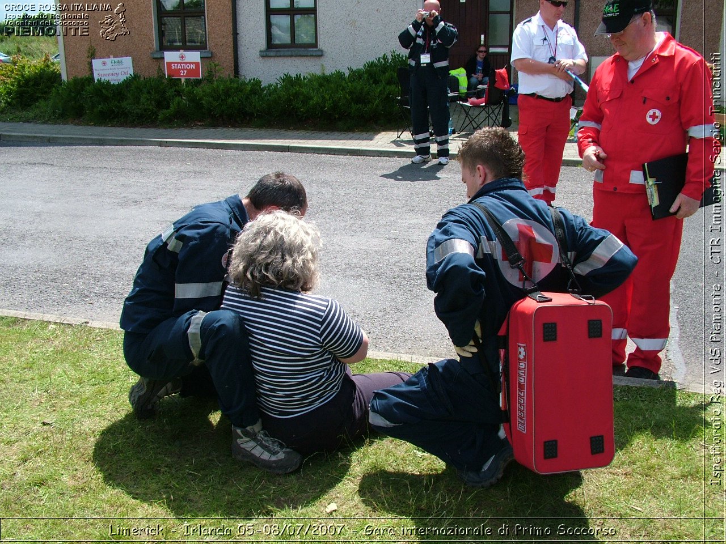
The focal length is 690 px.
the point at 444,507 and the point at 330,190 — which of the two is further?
the point at 330,190

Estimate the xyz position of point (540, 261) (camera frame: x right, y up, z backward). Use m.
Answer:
(0.77, 0.05, -3.00)

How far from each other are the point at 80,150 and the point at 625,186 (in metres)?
10.9

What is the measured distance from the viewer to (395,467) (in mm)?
3332

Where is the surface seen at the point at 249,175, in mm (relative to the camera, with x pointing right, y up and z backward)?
(-1655, 1415, -10133)

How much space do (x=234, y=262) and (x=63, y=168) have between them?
29.4ft

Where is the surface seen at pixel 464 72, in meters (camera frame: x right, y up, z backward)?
(2.20, 4.31, -14.96)

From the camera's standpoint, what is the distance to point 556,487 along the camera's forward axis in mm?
3104

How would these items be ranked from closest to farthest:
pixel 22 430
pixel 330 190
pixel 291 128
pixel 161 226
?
pixel 22 430 → pixel 161 226 → pixel 330 190 → pixel 291 128

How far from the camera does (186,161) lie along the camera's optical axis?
1124 centimetres

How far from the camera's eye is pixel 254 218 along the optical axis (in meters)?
3.50

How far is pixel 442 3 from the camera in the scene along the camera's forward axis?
16.4 meters

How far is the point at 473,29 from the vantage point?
16359mm

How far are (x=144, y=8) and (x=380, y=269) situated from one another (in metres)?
13.9

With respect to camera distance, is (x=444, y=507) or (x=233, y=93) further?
(x=233, y=93)

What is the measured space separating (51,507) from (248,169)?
7918mm

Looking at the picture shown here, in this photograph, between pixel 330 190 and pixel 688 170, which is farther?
pixel 330 190

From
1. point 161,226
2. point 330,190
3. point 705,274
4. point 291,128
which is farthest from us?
point 291,128

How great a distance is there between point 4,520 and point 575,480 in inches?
98.7

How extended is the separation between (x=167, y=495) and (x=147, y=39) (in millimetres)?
16340

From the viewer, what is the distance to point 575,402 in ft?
8.82

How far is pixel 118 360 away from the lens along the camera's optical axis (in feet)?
14.5

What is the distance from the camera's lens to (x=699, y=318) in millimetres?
5125
